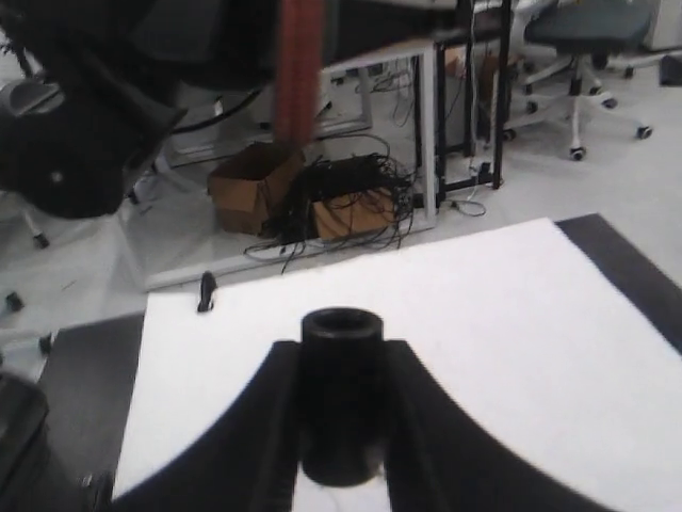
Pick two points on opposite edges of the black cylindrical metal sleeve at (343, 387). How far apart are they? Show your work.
Actual span: about 3.6 cm
Edges: (343, 307), (343, 486)
Apparent span = 486 - 307 = 179 px
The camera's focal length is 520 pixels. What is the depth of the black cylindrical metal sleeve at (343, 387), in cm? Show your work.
Distance = focal length * actual span / apparent span = 520 * 3.6 / 179 = 10.5 cm
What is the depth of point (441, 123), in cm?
209.7
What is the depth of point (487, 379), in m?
0.564
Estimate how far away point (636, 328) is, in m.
0.595
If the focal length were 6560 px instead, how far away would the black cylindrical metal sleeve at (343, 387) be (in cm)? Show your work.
Distance = focal length * actual span / apparent span = 6560 * 3.6 / 179 = 131.9 cm
